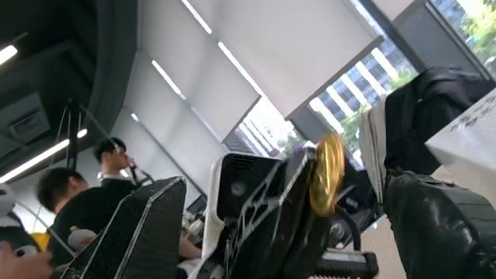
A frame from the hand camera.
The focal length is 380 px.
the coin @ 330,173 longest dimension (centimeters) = 2
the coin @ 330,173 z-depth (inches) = 4
